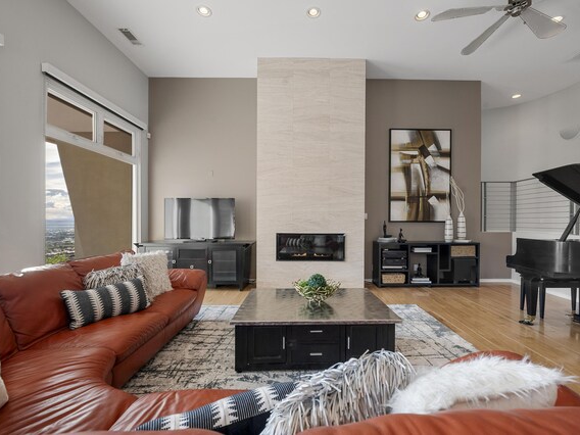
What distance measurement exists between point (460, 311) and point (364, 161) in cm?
242

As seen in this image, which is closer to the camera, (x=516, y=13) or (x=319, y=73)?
(x=516, y=13)

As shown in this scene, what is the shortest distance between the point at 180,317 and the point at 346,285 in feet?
8.74

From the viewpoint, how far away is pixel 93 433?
0.57m

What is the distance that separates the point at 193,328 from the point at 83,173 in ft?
7.85

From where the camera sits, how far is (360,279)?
4575 millimetres

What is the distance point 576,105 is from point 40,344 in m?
7.36

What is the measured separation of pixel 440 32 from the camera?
3.71 meters

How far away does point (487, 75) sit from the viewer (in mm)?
4774

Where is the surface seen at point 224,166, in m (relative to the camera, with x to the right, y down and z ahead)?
(-1.13, -0.87, 5.22)

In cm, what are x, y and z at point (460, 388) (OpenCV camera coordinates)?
(34, 34, 58)

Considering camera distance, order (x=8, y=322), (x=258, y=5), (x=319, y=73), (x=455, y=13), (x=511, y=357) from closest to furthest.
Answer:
(x=511, y=357) → (x=8, y=322) → (x=455, y=13) → (x=258, y=5) → (x=319, y=73)

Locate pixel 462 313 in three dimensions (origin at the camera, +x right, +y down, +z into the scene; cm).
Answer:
(202, 113, 342)

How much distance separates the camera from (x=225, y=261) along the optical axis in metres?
4.67

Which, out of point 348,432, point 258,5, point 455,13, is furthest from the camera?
point 258,5

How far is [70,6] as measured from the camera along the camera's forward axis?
3.44 m

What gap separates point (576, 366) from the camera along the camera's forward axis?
2185mm

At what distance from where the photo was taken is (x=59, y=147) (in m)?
3.37

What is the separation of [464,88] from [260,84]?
11.5 feet

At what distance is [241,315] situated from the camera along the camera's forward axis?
7.21 feet

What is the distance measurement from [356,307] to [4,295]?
88.1 inches

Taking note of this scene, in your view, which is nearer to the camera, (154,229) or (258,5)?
(258,5)

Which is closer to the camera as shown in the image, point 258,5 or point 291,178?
point 258,5
